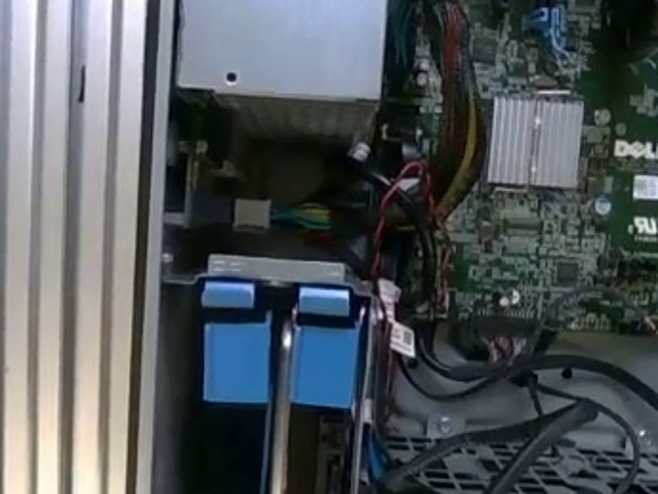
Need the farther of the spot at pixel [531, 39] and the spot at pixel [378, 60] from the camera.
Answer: The spot at pixel [531, 39] lies farther out.
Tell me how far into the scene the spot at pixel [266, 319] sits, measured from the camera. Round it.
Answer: The camera is 0.25 metres from the spot at pixel [266, 319].
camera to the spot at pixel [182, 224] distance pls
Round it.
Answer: That's 0.25 metres.
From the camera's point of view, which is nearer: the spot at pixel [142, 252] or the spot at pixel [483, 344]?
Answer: The spot at pixel [142, 252], it seems.
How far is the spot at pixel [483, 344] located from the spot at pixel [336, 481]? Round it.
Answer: Around 0.16 metres.
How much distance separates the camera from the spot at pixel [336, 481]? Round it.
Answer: Close to 0.25 metres.
